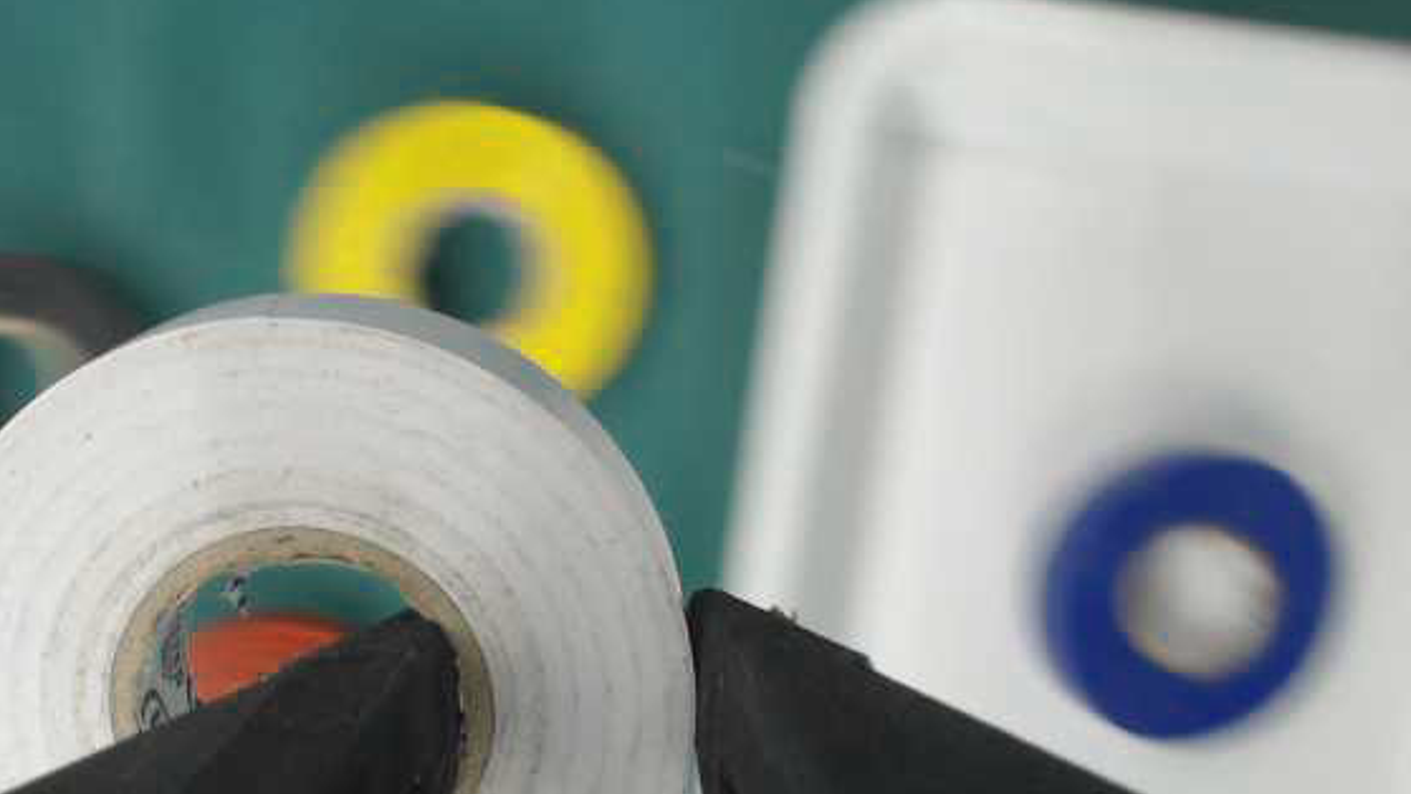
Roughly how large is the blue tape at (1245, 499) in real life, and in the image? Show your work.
Actual span ≈ 7.1 cm
Opposite edges: (1045, 595), (1328, 595)
Apparent span = 1328 - 1045 = 283 px
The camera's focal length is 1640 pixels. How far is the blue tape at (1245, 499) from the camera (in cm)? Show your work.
Distance from the camera = focal length * actual span / apparent span = 1640 * 7.1 / 283 = 41.1 cm
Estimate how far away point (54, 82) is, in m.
0.369
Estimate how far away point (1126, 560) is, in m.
0.405
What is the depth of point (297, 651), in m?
0.382
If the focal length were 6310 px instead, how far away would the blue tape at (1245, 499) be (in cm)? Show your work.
Distance from the camera = focal length * actual span / apparent span = 6310 * 7.1 / 283 = 158.3 cm
